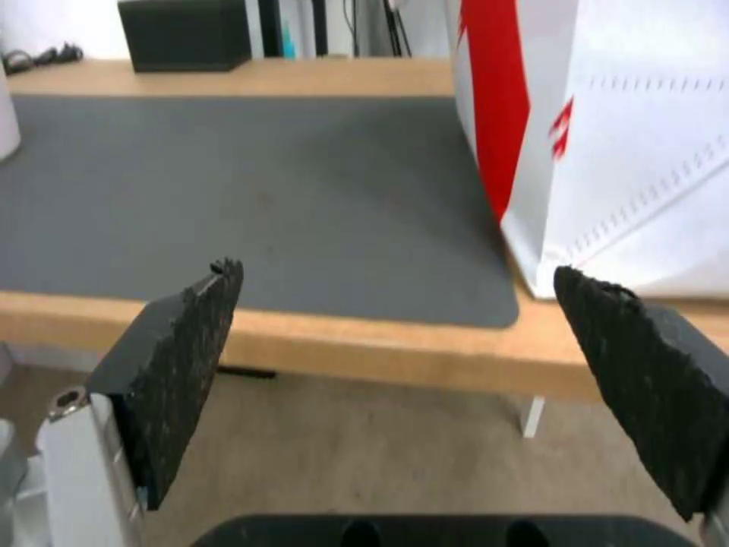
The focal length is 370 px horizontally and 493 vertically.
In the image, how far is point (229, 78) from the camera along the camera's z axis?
2.221 ft

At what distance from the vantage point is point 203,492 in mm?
1042

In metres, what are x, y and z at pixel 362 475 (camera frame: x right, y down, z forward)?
(-0.007, 0.427, 1.057)

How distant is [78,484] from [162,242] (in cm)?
28.4

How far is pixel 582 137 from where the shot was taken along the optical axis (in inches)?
8.16

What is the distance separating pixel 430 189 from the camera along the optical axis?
1.171 ft

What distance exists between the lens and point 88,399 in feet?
0.229

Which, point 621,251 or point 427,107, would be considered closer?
point 621,251

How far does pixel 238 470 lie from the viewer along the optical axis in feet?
3.545

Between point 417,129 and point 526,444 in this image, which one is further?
point 526,444

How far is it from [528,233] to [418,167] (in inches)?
6.59

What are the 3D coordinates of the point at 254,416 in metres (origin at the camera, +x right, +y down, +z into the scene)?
(-0.357, 0.340, 1.192)

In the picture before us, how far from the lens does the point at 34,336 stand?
283 mm

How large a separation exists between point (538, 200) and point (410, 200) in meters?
0.133

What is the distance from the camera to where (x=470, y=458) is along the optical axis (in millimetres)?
1077

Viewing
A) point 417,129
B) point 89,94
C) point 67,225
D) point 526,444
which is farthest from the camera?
point 526,444

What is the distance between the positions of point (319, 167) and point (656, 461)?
13.99 inches

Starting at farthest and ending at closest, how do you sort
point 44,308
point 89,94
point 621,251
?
1. point 89,94
2. point 44,308
3. point 621,251

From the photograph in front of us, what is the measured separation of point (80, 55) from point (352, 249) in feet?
3.044

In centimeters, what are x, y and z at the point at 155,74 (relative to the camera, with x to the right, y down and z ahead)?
(-41.5, -30.0, 72.7)

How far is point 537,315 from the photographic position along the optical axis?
0.250 metres

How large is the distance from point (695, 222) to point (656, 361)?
0.638 feet

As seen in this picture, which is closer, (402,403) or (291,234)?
(291,234)
